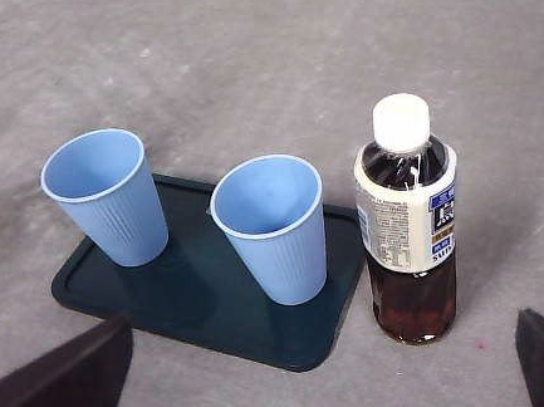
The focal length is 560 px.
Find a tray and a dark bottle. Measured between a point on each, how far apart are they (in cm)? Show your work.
Tray: at (202, 309), depth ~ 47.4 cm
Dark bottle: at (412, 224), depth ~ 32.8 cm
Offset across the image ~ 17.2 cm
Depth offset = 47.4 - 32.8 = 14.6 cm
Distance = sqrt(offset across the image**2 + depth offset**2) = sqrt(17.2**2 + 14.6**2) = 22.6 cm
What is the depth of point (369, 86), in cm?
64.9
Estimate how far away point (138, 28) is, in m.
0.801
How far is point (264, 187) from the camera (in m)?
0.452
